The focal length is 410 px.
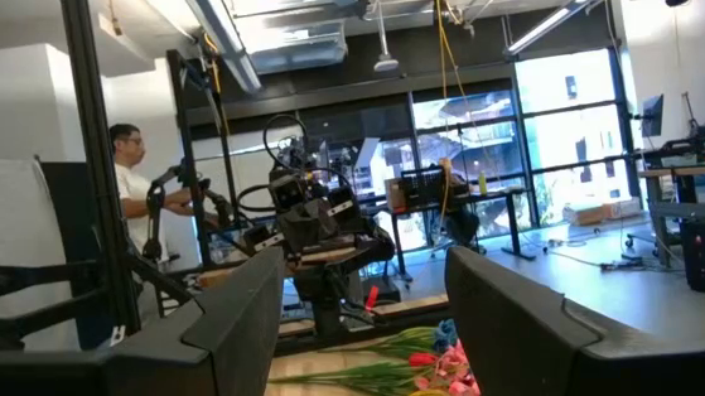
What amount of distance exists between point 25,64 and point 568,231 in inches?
220.27

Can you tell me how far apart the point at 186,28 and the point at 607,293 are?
433.0cm

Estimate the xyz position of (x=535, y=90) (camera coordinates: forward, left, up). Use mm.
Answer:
(4990, -2189, 1295)

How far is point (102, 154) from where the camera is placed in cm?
69.2

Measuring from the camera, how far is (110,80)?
4046 millimetres

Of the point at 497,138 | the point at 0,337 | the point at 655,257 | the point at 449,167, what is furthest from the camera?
the point at 497,138

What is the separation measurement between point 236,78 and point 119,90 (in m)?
1.210

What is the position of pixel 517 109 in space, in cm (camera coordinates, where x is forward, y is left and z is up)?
(498.1, -197.4, 106.7)

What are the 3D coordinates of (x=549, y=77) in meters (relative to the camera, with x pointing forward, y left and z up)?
(4.991, -2.356, 1.447)

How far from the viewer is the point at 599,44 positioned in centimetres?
496.9

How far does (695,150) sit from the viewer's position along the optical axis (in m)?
3.290

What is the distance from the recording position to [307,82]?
16.277 feet

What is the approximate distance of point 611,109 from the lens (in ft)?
16.321

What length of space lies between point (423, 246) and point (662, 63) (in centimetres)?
332.0

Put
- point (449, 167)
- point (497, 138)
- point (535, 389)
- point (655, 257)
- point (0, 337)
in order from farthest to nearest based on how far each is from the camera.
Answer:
point (497, 138), point (449, 167), point (655, 257), point (0, 337), point (535, 389)

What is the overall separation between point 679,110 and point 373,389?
18.071 feet

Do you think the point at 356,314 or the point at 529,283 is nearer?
the point at 529,283

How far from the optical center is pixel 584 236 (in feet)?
15.334

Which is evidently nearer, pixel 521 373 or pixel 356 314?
pixel 521 373

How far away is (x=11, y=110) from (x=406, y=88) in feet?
12.731

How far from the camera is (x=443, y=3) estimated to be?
4497mm

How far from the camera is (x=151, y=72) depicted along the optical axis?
411.2cm

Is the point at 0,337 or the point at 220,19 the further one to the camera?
the point at 220,19
